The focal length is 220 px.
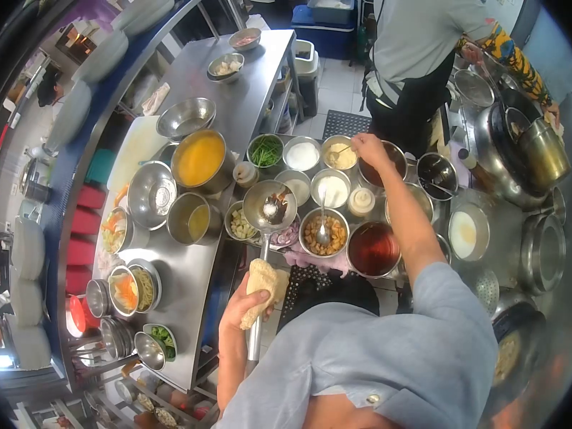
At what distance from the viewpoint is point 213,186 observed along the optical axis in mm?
672

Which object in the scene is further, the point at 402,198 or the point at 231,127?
the point at 231,127

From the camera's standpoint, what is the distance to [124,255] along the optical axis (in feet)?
2.43

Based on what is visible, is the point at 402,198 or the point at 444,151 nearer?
the point at 402,198

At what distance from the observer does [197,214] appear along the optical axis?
26.79 inches

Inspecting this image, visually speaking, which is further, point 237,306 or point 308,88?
point 308,88

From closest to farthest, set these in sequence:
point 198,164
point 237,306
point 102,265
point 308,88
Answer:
point 237,306 → point 198,164 → point 102,265 → point 308,88

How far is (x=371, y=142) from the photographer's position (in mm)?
501

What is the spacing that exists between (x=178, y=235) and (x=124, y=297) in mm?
316

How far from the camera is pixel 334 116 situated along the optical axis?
1536 mm

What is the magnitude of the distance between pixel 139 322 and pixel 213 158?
2.172 ft

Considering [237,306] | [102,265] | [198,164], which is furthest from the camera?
[102,265]

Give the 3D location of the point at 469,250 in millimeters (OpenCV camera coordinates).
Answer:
(601, 113, 521)

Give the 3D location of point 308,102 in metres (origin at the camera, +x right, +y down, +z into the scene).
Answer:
(0.164, -0.774, 1.377)

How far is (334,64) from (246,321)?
2.01 metres

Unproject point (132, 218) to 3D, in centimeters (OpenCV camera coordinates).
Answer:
(-53.2, 1.1, 62.4)

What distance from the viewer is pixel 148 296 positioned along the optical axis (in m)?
0.60

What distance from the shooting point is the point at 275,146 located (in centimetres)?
72.9

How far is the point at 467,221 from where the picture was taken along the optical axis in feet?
1.71

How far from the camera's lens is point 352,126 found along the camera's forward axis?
1.48 meters

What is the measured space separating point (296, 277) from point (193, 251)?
83.5 cm

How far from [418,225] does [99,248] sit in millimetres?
1177

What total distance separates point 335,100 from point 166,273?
5.481 ft
